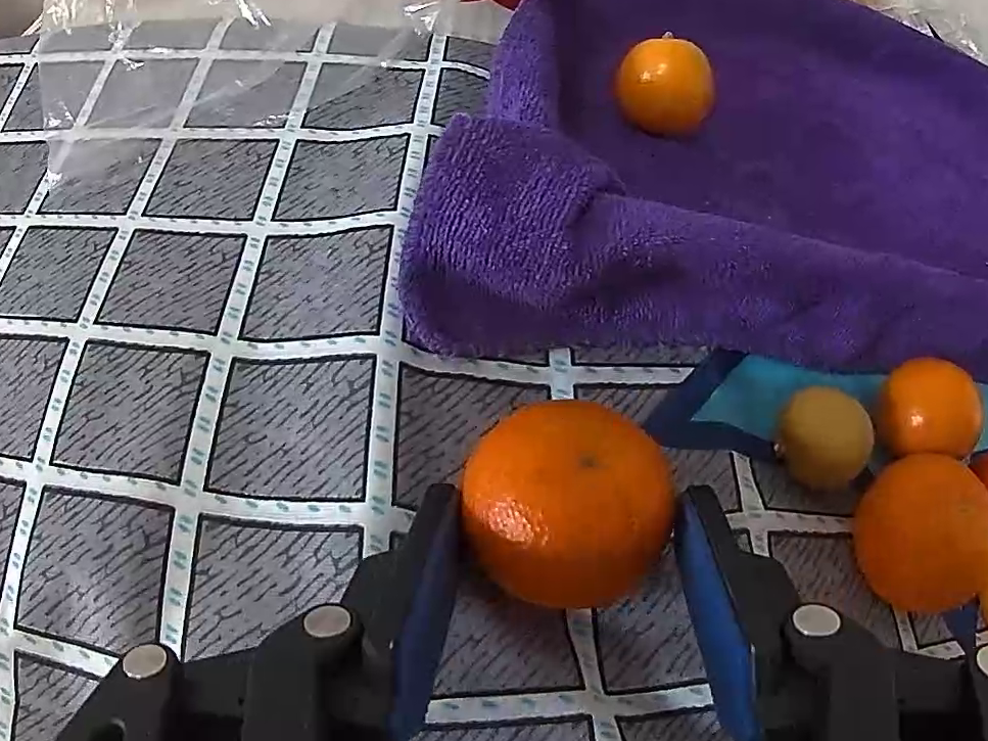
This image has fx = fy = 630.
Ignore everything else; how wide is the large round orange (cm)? 3.9 cm
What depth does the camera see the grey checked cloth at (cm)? 12.1 cm
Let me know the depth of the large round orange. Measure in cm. 10.3 cm
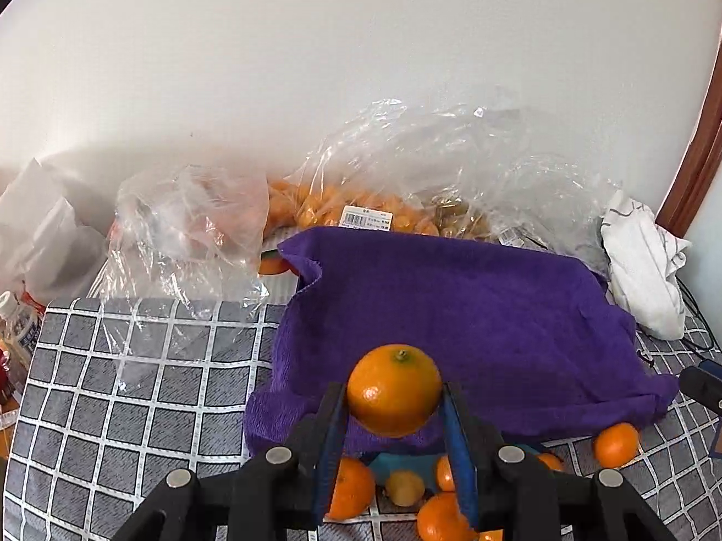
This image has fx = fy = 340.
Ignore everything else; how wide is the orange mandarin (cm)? 3.0 cm
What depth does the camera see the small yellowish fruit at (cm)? 19.1 cm
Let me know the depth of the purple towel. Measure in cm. 31.7 cm
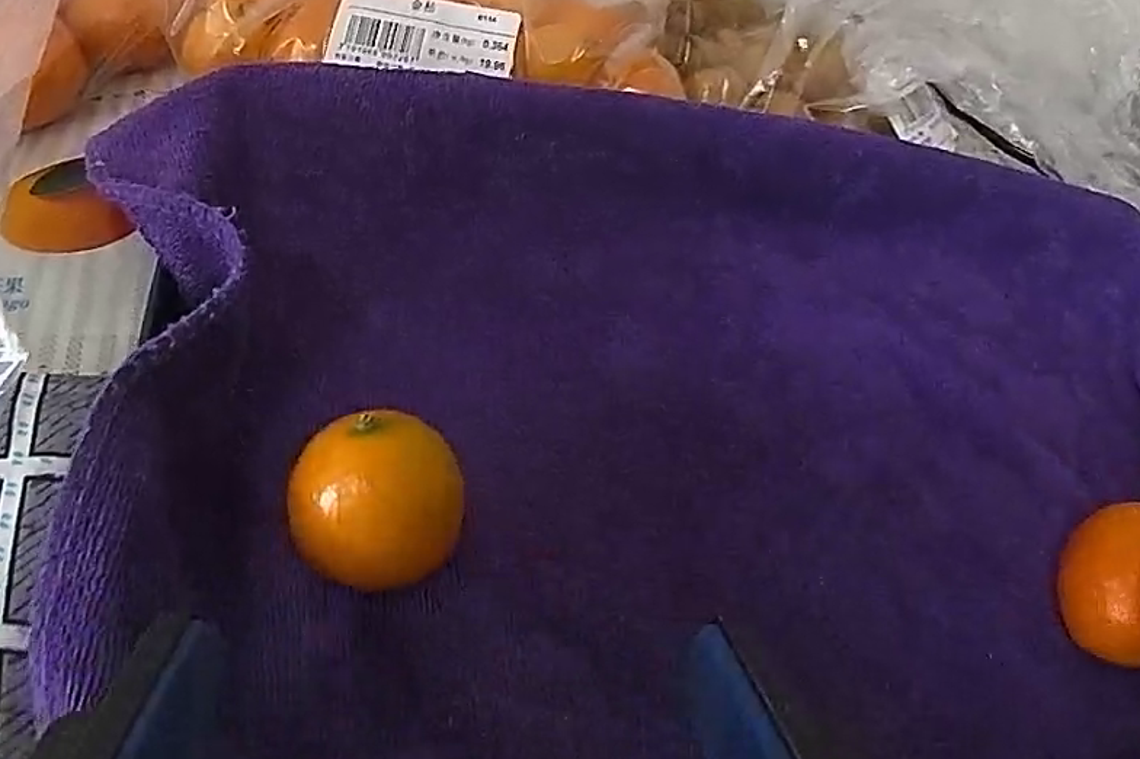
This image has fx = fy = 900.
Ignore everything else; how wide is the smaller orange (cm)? 3.3 cm
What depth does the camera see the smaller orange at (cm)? 15.7 cm
